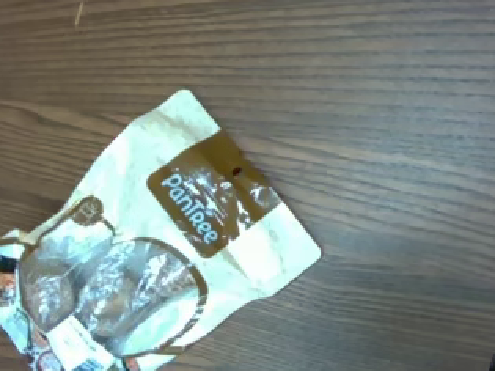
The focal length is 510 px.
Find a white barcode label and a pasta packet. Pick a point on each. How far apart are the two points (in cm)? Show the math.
White barcode label: pixel (87, 359), depth ~ 36.8 cm
Pasta packet: pixel (173, 241), depth ~ 34.7 cm
Difference across the image ~ 10.9 cm
Depth difference = 36.8 - 34.7 = 2.1 cm
Straight-line distance = sqrt(difference across the image**2 + depth difference**2) = sqrt(10.9**2 + 2.1**2) = 11.1 cm
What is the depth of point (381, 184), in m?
0.337
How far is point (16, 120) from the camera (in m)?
0.426
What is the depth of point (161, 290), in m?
0.348
